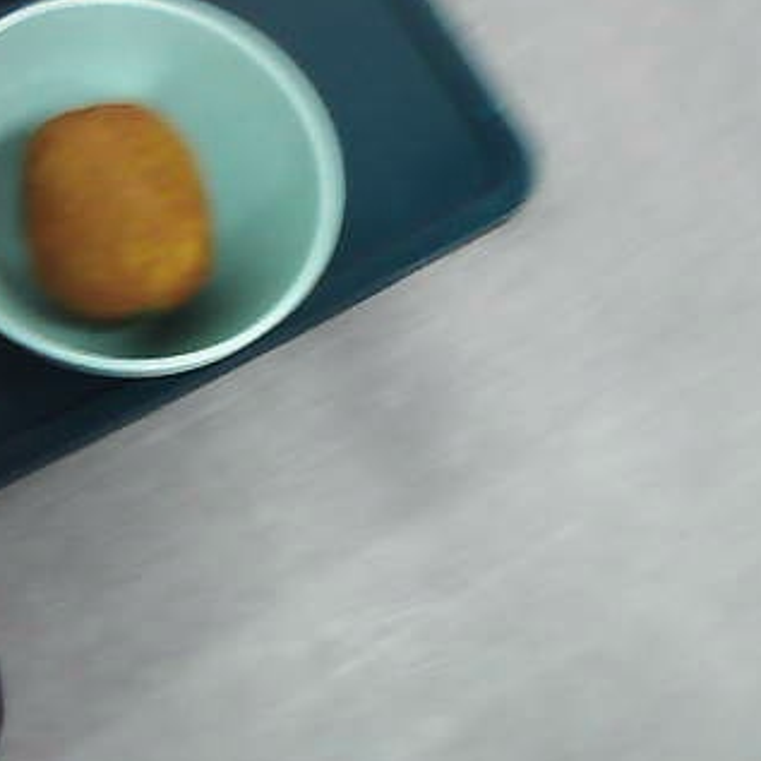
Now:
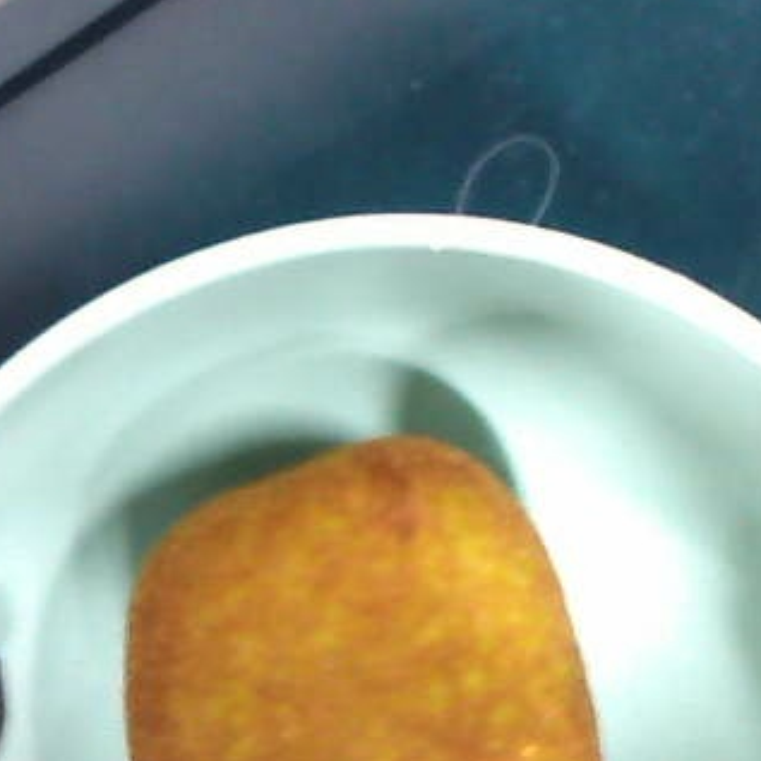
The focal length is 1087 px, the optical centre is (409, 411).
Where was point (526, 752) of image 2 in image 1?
[183, 197]
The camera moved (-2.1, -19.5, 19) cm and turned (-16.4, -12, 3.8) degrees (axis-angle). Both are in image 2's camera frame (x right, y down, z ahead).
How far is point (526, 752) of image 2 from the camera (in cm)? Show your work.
Same point in image 1: (183, 197)
Lens distortion: small
Without the rotation = (183, 197) rotated by (16.4, 12, -3.8) degrees = (379, -137)
Parallax in y = -137 - 752 = -889 px
Pixels from centre = -137 - 411 = -548 px
Depth = (focal length * move down - pixels from centre * move ahead) / parallax = (1087 * (-19.5) - (-548) * 19) / (-889) = (-21196.5 - (-10412)) / (-889) = -10784.5 / (-889) = 12.1 cm
